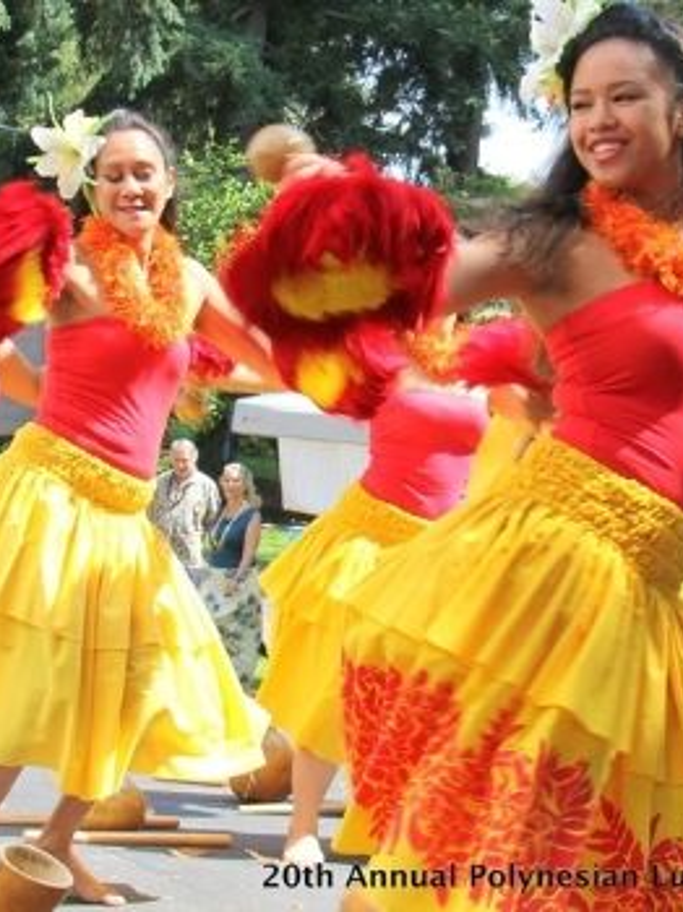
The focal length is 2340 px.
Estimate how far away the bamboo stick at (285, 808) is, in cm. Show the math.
Edges: (236, 809), (345, 809)
True size ≈ 35.1 cm
Size in pixels = 345 - 236 = 109 px
Distance from the camera = focal length · true size / size in pixels = 2340 · 35.1 / 109 = 753.5 cm
